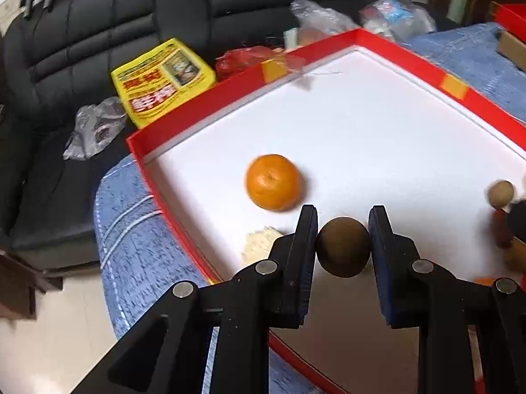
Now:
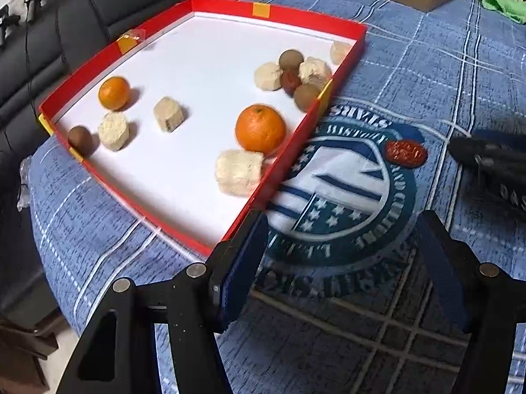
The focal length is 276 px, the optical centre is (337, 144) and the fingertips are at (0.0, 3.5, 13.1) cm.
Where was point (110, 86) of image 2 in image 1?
[269, 172]
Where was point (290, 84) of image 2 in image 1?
[503, 233]
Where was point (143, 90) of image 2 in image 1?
[310, 180]
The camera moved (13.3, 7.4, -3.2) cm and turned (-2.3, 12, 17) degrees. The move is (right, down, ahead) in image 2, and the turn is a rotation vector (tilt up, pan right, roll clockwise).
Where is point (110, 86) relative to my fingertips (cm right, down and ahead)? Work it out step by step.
In image 1: (269, 172)
Lens distortion: too large to triangulate
Estimated depth ≈ 17.3 cm
Right of the camera ≈ -19.4 cm
Down from the camera ≈ -5.0 cm
Offset = (right, down, depth) - fingertips = (-19.4, -5.0, 17.3) - (0.0, 3.5, 13.1) = (-19.4, -8.5, 4.2) cm
Is that point where the fingertips would close? no
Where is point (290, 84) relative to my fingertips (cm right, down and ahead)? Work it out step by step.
In image 1: (503, 233)
Lens distortion: too large to triangulate
Estimated depth ≈ 21.6 cm
Right of the camera ≈ -3.8 cm
Down from the camera ≈ -4.9 cm
Offset = (right, down, depth) - fingertips = (-3.8, -4.9, 21.6) - (0.0, 3.5, 13.1) = (-3.8, -8.4, 8.5) cm
Is that point where the fingertips would close? no
